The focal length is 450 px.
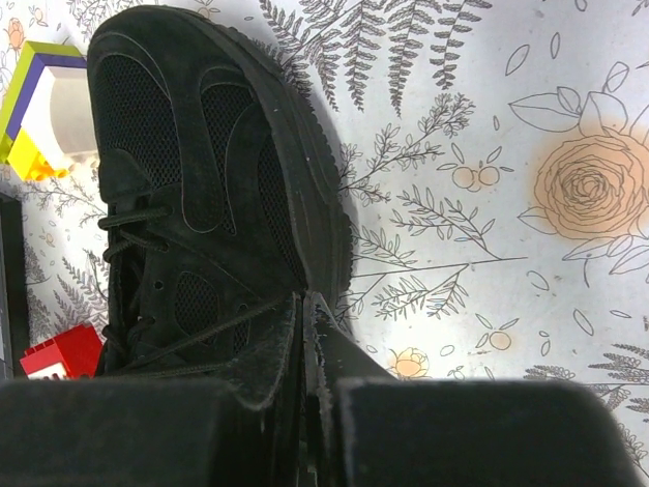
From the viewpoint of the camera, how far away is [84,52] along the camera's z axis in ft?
0.901

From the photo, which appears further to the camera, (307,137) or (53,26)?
(53,26)

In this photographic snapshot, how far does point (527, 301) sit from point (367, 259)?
2.95 inches

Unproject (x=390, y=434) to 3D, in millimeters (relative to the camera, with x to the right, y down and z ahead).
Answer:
(5, 13, 32)

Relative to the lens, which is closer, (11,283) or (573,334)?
(573,334)

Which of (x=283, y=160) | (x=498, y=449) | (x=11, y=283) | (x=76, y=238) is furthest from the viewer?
(x=11, y=283)

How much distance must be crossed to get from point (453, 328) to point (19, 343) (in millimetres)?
375

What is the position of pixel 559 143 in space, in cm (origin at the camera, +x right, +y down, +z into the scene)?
(9.2, -3.9, 17.9)

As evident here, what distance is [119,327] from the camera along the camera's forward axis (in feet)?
0.609

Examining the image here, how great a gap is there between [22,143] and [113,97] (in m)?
0.137

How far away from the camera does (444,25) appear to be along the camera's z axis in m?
0.185

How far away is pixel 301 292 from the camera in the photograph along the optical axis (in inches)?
7.41

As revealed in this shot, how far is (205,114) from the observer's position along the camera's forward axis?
0.181m

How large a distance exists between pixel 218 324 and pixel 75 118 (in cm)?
18.2

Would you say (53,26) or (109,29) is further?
(53,26)

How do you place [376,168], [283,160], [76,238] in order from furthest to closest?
[76,238]
[376,168]
[283,160]

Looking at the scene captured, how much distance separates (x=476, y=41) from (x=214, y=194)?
122mm

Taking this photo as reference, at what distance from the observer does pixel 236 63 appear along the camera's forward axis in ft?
0.586

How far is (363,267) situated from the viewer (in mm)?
230

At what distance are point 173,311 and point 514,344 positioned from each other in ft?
0.501

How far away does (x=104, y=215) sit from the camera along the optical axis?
0.999ft

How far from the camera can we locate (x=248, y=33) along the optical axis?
22.4 cm

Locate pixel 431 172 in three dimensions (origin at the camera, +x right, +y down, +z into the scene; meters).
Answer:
(0.047, -0.032, 0.203)
